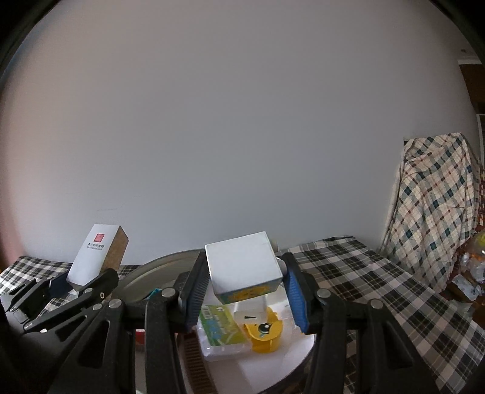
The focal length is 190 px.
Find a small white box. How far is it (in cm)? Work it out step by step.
Position in the image: (245, 270)
Edge pixels: (210, 275), (276, 260)
Apparent size = √((276 − 210)² + (275 − 260)²) = 68 px
Physical size ≈ 3.6 cm
Distance = focal length × physical size / apparent size = 190 × 3.6 / 68 = 10.1 cm
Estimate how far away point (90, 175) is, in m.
0.301
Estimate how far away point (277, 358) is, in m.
0.154
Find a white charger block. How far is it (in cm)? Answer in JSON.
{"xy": [250, 311], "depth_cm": 17.6}
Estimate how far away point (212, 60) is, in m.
0.284
